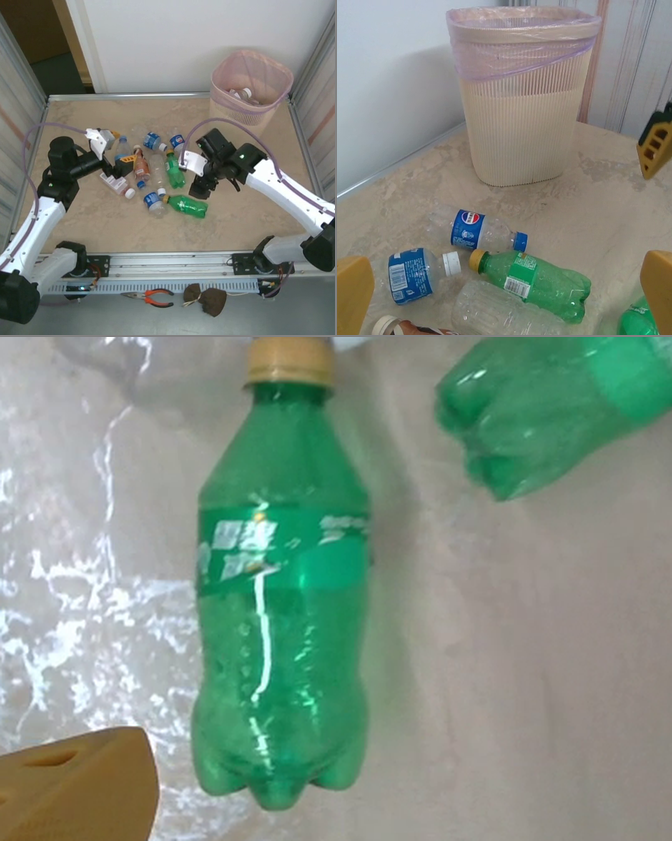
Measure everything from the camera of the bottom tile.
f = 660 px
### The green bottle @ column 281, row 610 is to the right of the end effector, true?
no

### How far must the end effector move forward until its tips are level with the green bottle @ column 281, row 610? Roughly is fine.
11cm

